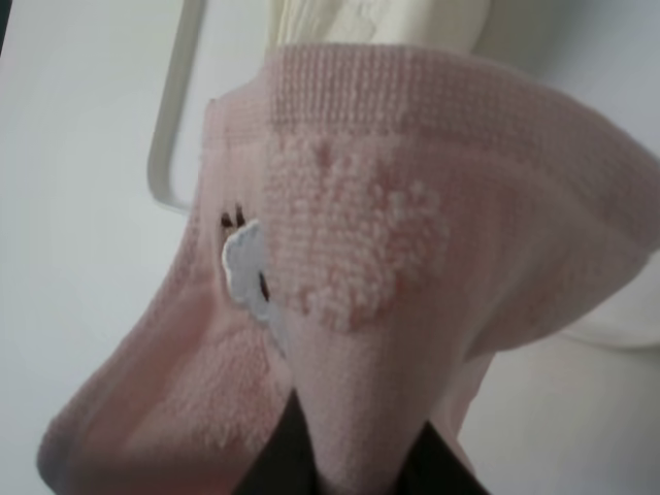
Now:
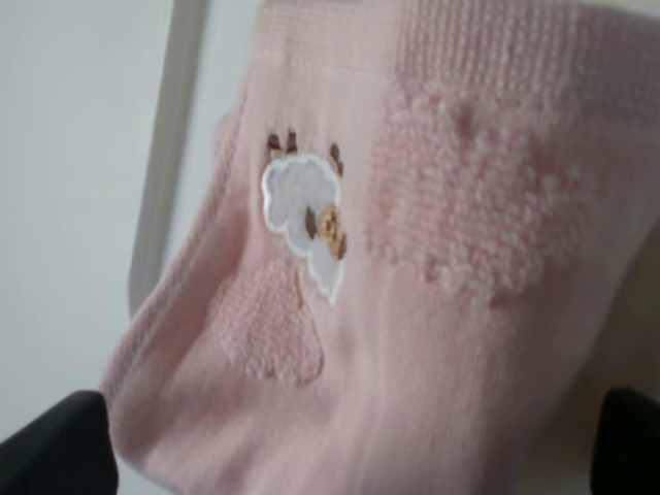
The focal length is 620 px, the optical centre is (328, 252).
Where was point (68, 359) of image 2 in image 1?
[104, 223]
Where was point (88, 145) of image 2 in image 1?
[136, 53]
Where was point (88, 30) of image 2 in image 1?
out of view
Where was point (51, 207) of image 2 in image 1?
[99, 112]
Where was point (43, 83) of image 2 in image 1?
[102, 26]
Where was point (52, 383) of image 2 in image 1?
[86, 251]
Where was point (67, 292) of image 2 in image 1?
[108, 170]
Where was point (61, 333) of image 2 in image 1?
[99, 206]
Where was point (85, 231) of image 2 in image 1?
[127, 116]
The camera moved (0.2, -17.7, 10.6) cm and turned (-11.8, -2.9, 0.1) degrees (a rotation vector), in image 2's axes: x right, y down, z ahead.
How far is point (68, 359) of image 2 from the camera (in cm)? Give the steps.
Match in image 1: (104, 223)
Lens distortion: small
Corrected for the turn = (104, 223) rotated by (11.8, 2.9, -0.1) degrees = (132, 94)
Parallax in y = 94 - 359 = -265 px
Pixels from centre = 94 - 252 = -158 px
Depth = (focal length · move down - pixels from centre · move ahead) / parallax = (620 · (-17.7) - (-158) · 10.6) / (-265) = (-10974 - (-1674.8)) / (-265) = -9299.2 / (-265) = 35.1 cm
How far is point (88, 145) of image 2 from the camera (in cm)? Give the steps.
Match in image 1: (136, 53)
Lens distortion: small
Corrected for the turn = (136, 53) rotated by (11.8, 2.9, -0.1) degrees = (153, -95)
Parallax in y = -95 - 145 = -240 px
Pixels from centre = -95 - 252 = -347 px
Depth = (focal length · move down - pixels from centre · move ahead) / parallax = (620 · (-17.7) - (-347) · 10.6) / (-240) = (-10974 - (-3678.2)) / (-240) = -7295.8 / (-240) = 30.4 cm
